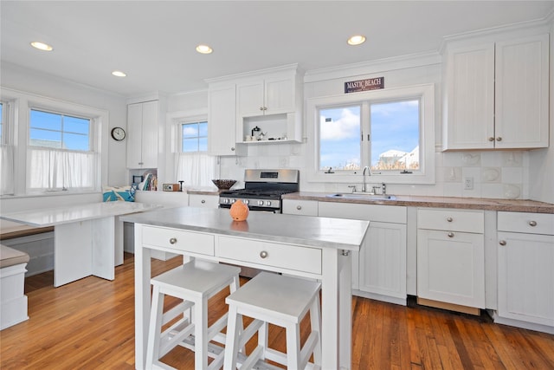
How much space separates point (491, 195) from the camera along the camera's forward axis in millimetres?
2551

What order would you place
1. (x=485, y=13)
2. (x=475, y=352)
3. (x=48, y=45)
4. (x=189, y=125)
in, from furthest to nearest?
(x=189, y=125)
(x=48, y=45)
(x=485, y=13)
(x=475, y=352)

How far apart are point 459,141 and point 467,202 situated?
0.60m

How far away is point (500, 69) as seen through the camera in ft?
7.35

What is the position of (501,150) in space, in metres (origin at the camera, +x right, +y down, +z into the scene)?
(2.13, -0.33, 2.46)

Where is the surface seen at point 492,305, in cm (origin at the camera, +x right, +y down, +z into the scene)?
(170, 95, 205)

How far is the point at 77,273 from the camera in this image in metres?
2.80

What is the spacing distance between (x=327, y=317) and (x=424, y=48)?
109 inches

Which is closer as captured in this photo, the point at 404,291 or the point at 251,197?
the point at 404,291

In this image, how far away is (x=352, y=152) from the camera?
123 inches

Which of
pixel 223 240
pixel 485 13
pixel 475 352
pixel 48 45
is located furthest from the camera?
pixel 48 45

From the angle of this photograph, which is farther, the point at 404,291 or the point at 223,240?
the point at 404,291

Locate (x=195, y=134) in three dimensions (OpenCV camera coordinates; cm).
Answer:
(-132, -81, 419)

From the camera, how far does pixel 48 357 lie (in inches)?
64.6

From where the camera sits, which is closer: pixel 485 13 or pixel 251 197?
pixel 485 13

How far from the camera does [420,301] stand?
2.30 metres

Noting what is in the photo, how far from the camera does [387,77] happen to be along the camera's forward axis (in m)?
2.90

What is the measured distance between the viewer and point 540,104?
2.13 meters

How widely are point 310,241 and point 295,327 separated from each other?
362mm

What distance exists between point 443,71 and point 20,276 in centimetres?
418

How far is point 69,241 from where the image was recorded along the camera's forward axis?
2.72 meters

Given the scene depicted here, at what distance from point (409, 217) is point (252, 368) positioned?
171cm

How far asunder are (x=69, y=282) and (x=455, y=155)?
13.8 feet
